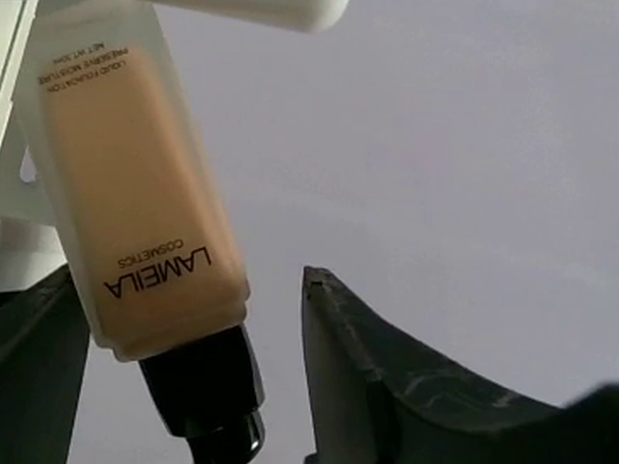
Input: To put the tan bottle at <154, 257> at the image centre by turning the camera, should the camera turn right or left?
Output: left
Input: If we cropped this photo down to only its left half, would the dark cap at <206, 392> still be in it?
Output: yes
